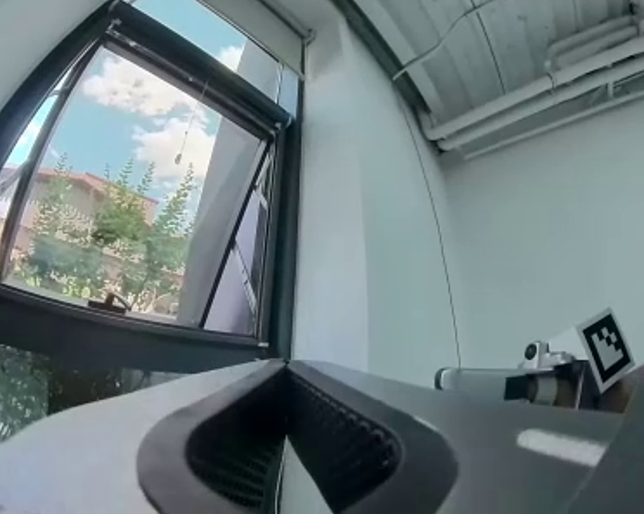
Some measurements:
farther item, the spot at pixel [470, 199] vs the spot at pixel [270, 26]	the spot at pixel [470, 199]
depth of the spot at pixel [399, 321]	67.8 cm
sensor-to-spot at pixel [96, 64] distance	44.5 cm
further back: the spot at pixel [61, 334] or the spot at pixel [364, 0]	the spot at pixel [364, 0]
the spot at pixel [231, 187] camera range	86.8 cm
